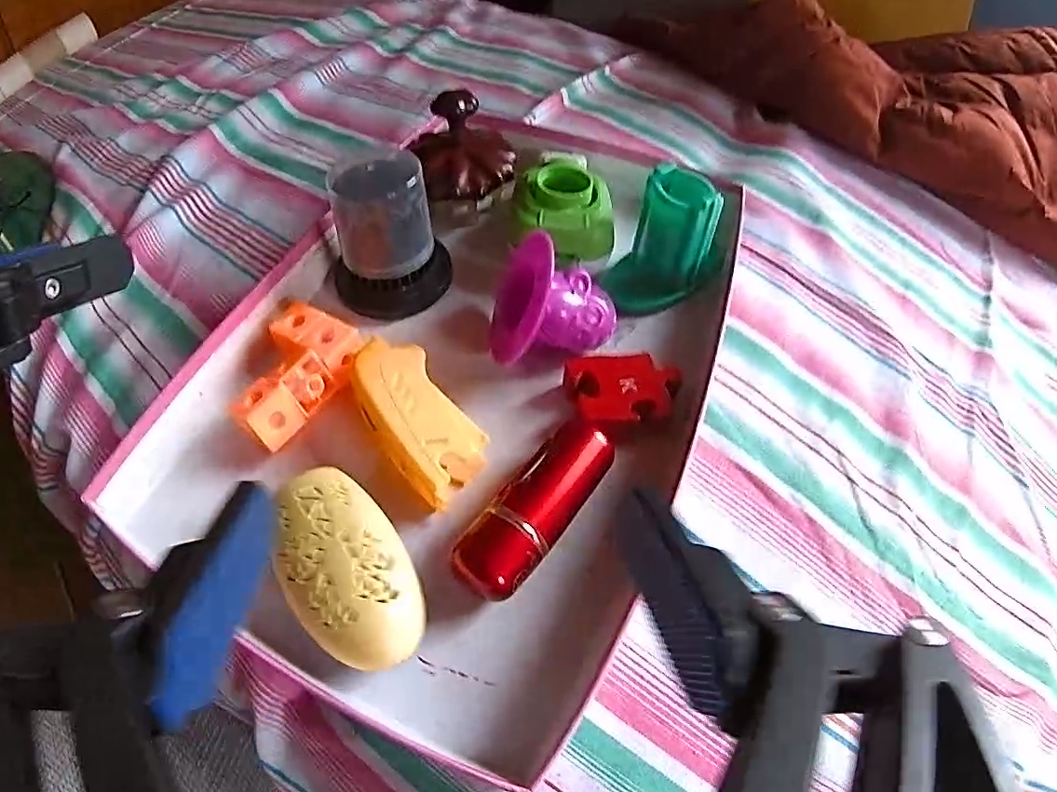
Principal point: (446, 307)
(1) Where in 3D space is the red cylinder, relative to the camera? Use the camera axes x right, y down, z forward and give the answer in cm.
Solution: (2.9, 5.7, 17.9)
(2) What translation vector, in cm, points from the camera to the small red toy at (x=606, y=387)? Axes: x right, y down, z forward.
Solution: (6.2, 2.1, 21.4)
